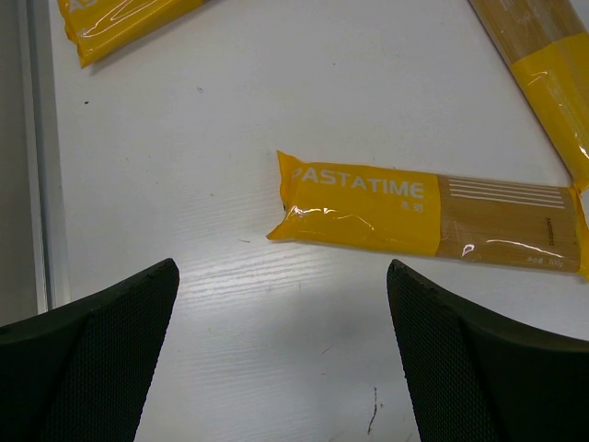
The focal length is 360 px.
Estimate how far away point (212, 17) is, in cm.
39.6
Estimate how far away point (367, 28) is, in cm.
39.3
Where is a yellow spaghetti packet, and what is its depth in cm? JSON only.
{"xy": [369, 207], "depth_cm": 32.3}
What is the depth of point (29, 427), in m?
0.072
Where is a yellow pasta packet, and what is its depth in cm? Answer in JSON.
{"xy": [101, 27], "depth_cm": 36.4}
